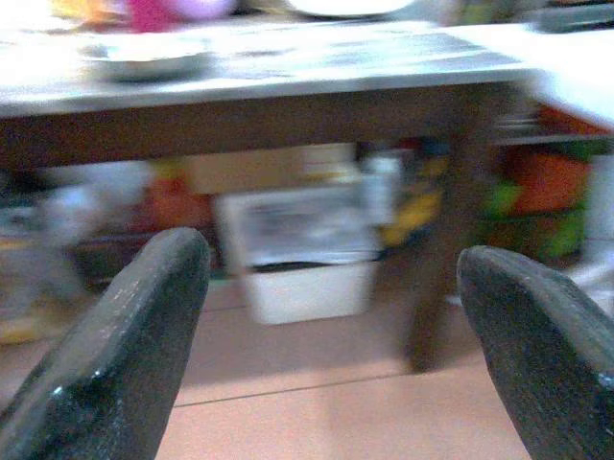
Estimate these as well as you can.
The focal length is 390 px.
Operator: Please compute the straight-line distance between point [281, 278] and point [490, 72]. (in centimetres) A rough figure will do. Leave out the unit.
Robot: 63
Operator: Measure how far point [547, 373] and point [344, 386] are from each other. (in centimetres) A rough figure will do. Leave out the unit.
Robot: 91
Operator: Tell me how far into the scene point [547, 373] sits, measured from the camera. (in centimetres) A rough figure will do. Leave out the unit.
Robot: 7
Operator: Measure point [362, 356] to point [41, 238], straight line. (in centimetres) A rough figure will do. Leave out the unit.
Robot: 83
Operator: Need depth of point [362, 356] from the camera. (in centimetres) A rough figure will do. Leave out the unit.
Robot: 98
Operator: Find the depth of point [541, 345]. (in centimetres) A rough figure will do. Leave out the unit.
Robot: 7
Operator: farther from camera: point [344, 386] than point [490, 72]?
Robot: Yes.
